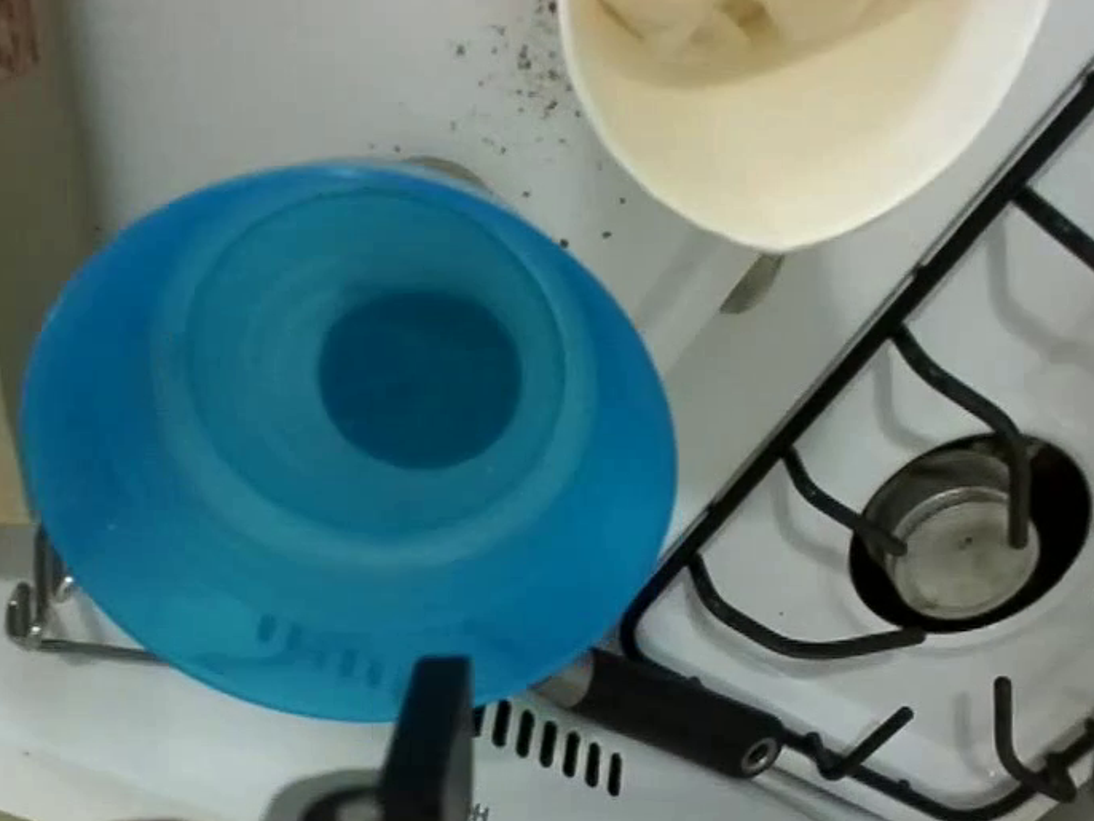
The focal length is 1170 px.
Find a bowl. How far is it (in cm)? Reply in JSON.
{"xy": [350, 464], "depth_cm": 26.4}
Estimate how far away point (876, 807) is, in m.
0.535
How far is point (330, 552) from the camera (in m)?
0.270
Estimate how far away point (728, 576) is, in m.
0.470
